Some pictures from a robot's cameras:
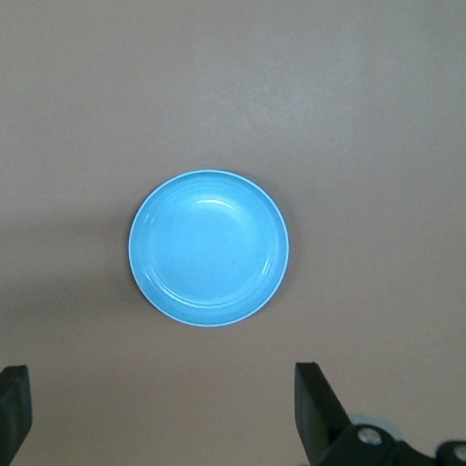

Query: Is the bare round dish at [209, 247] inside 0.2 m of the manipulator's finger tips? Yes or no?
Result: no
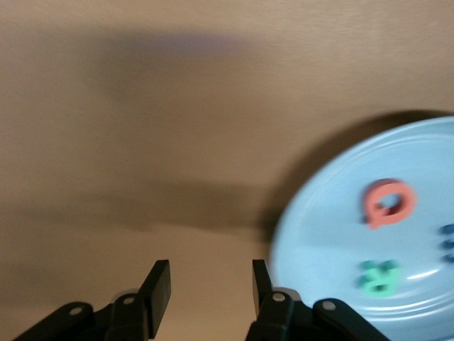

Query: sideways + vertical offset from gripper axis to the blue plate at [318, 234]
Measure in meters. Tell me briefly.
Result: It needs 0.078 m right and 0.008 m up.
